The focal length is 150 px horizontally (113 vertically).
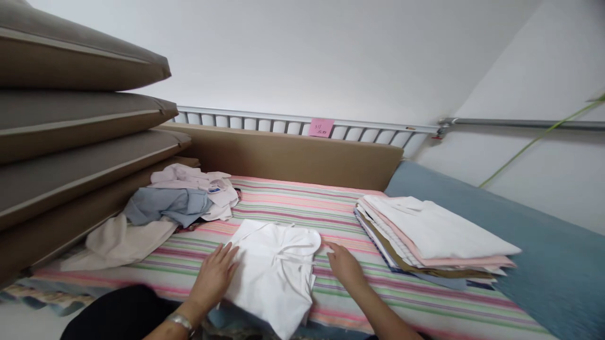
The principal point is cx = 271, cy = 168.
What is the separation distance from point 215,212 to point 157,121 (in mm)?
542

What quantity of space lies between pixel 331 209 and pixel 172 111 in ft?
2.992

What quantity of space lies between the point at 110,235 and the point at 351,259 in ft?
2.129

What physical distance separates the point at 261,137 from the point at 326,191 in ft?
1.869

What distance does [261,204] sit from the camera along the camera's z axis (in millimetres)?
690

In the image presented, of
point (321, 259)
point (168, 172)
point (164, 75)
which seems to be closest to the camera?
point (321, 259)

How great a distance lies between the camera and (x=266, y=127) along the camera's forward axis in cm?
100.9

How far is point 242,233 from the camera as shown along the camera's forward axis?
48.3cm

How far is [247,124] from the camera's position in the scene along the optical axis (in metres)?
1.009

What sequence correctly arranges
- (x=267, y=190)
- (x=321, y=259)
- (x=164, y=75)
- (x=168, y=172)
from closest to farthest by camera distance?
(x=321, y=259), (x=164, y=75), (x=168, y=172), (x=267, y=190)

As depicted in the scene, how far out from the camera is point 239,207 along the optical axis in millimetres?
657

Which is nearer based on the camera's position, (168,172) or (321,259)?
(321,259)

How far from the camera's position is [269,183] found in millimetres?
897

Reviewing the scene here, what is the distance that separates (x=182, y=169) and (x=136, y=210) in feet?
0.909

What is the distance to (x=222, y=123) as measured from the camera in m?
1.017

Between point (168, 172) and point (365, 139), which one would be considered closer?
point (168, 172)

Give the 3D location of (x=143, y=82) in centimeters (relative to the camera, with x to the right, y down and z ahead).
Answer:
(-41.6, -36.9, 48.0)

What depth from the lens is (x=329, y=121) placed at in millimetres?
908

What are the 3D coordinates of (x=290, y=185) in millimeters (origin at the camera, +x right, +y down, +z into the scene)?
(112, 133, 885)

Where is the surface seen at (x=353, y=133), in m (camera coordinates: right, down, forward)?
(0.528, -0.308, 0.965)

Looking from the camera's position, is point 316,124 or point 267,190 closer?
point 267,190

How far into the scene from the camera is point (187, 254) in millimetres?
419

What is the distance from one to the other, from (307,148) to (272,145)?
0.217m
